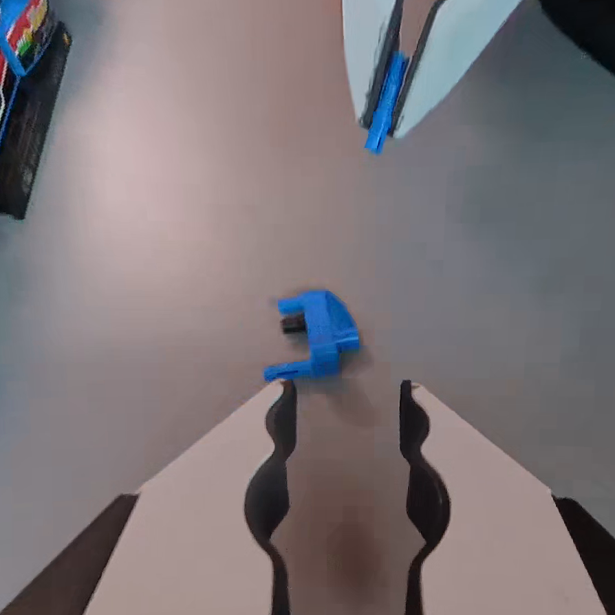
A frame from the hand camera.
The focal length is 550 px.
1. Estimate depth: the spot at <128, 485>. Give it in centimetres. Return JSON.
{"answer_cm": 16.7}
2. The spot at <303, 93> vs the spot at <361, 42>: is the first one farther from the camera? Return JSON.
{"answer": true}
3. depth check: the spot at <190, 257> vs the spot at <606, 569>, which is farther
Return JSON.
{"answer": "spot at <190, 257>"}
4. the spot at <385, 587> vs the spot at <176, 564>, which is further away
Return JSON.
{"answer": "spot at <385, 587>"}
